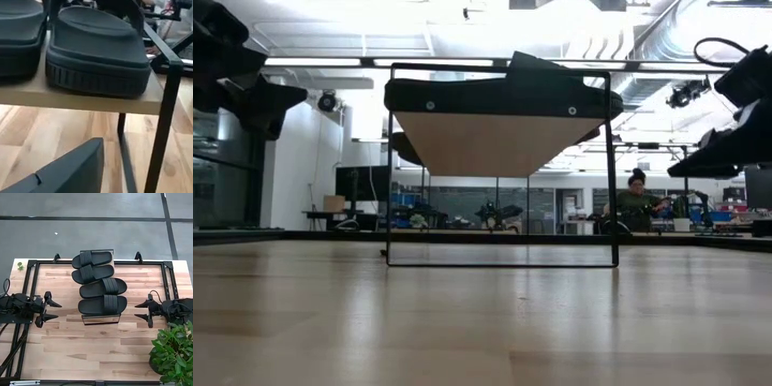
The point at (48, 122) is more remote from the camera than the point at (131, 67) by 27 cm.
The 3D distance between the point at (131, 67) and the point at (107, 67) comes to 2 cm.
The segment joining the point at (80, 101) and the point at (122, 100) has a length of 3 cm.
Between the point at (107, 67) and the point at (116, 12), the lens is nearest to the point at (107, 67).
